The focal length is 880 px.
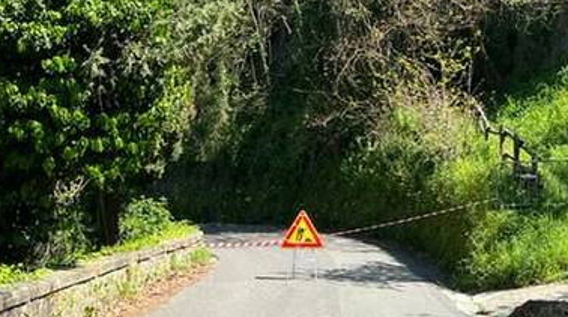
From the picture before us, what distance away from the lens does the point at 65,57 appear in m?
12.3

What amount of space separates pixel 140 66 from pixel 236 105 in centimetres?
2079

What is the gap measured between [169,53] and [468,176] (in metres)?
10.4

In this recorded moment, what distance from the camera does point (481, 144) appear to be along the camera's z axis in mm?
23692

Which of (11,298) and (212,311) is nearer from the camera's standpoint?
(11,298)

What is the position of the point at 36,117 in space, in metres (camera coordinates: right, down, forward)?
(-3.47, -0.57, 12.28)

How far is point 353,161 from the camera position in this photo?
31172 millimetres

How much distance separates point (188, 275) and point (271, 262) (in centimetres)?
367

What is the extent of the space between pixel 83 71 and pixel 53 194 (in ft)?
7.07

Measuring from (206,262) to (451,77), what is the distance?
38.3 ft

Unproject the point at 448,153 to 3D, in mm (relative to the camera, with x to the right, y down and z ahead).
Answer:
(4520, -123, 24065)

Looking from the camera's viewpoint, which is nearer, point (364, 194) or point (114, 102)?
point (114, 102)

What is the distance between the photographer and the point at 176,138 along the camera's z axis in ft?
63.0

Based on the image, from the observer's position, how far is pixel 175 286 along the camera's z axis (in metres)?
17.1

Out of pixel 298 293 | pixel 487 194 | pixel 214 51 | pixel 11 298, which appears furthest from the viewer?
pixel 214 51

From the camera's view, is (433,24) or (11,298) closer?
(11,298)

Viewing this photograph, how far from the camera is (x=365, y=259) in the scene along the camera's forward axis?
2230 centimetres

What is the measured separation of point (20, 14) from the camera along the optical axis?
39.6 feet

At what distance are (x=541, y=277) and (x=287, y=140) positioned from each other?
1937 cm

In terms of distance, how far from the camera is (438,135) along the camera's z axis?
24.4m

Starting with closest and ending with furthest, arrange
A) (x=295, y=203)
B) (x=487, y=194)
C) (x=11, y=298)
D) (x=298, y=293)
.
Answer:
1. (x=11, y=298)
2. (x=298, y=293)
3. (x=487, y=194)
4. (x=295, y=203)

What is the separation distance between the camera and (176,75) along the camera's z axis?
15.0 m

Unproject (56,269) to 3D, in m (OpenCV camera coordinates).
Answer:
(-3.00, 1.47, 11.53)
